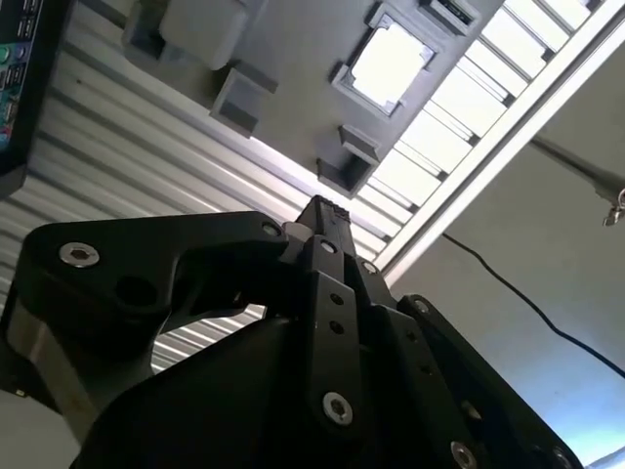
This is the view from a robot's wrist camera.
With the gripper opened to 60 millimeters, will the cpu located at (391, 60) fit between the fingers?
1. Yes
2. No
1.
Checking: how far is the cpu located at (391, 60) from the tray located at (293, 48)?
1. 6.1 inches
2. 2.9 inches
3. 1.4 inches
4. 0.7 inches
2.
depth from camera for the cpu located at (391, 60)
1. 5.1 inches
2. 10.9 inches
2.
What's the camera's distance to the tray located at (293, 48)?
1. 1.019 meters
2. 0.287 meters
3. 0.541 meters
2.
